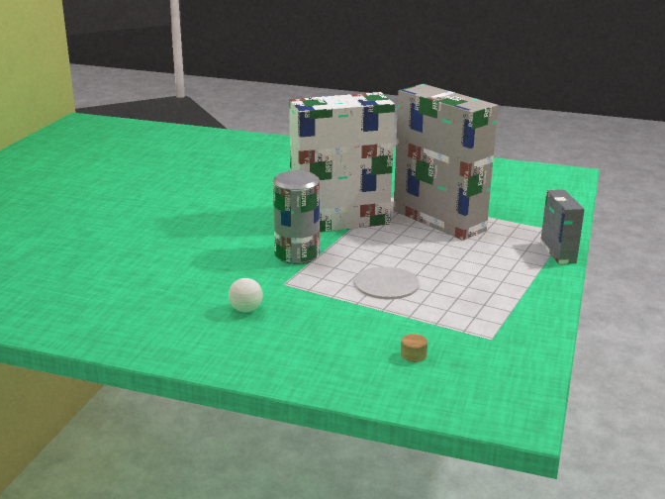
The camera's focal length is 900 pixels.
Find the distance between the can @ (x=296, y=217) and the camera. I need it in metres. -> 1.25 m
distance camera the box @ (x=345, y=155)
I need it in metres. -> 1.34 m
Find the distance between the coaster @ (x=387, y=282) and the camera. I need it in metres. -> 1.23 m
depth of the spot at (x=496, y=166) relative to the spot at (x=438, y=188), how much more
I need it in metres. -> 0.28 m
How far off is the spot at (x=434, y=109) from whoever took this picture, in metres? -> 1.33 m
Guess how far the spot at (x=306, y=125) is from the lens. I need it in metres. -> 1.31 m
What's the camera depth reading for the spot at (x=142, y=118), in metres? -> 2.72 m
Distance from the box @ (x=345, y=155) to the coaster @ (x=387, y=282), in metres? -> 0.22 m
